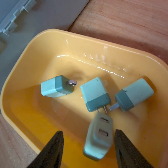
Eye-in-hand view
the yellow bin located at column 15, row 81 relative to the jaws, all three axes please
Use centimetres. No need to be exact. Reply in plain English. Along the gripper's own axes, the yellow bin located at column 15, row 81 is offset from the fingertips by 14 cm to the left, 1 cm up and 10 cm forward.
